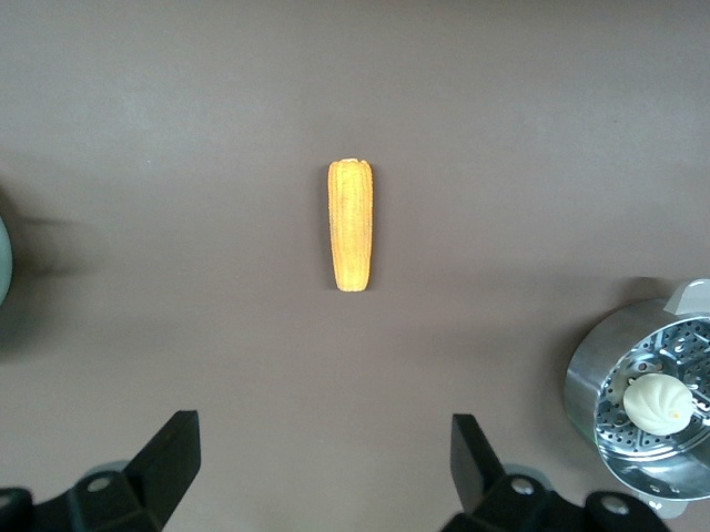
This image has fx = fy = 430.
Prompt: Tell me if the corn is wider than 0.8 inches. Format: JSON
Response: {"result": true}

Prompt: What's the distance from my viewpoint to the corn? (in inches) Format: JSON
Response: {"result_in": 18.7}

Prompt: From end to end, how long is the corn? (in inches) Format: JSON
Response: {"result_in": 6.0}

